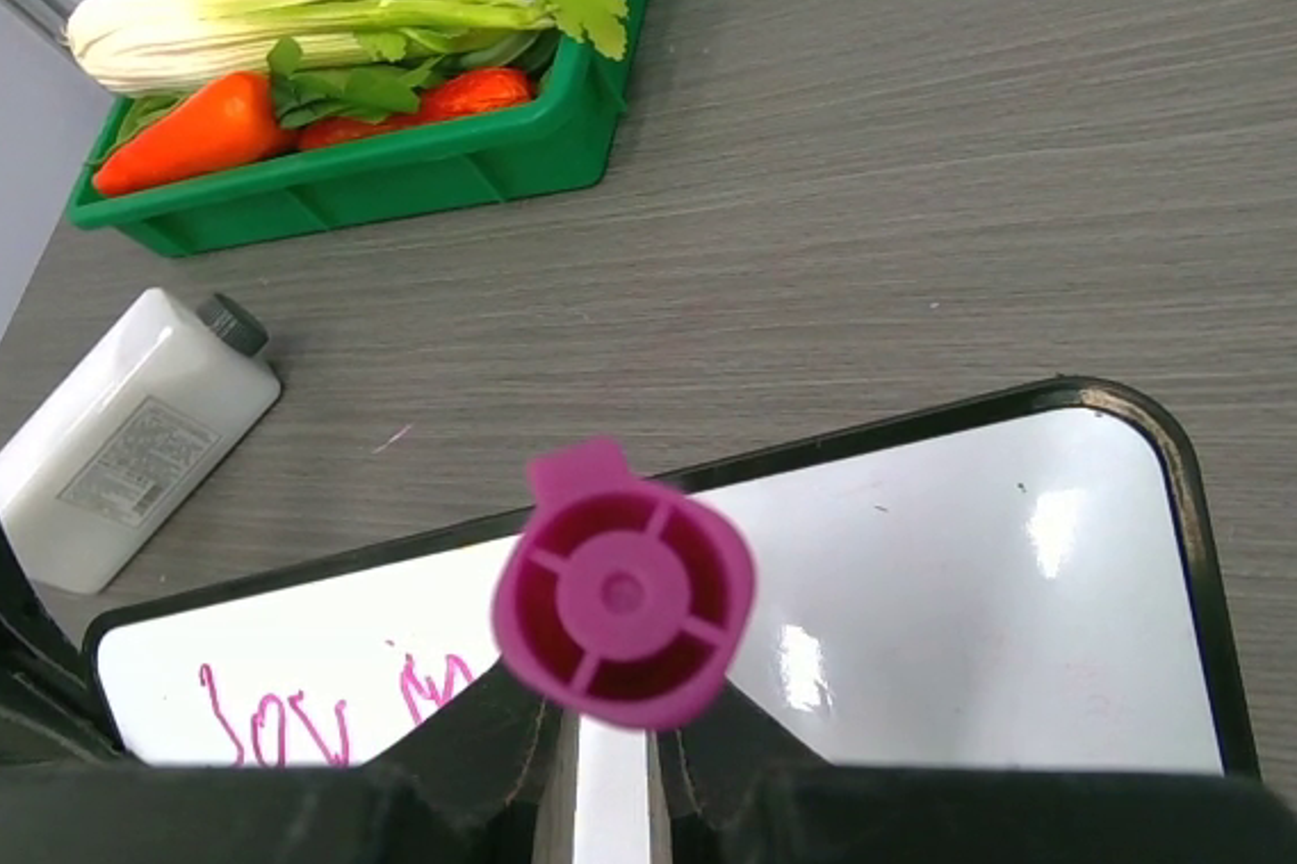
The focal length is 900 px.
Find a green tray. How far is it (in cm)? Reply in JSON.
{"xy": [548, 147], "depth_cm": 40.7}
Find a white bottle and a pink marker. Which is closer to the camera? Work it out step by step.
White bottle: at (174, 386), depth ≈ 44.3 cm
Pink marker: at (623, 596), depth ≈ 6.5 cm
Compare the depths: 6.5 < 44.3
Closer: pink marker
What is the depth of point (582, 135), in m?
0.409
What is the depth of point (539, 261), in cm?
43.5
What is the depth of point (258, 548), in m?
0.453
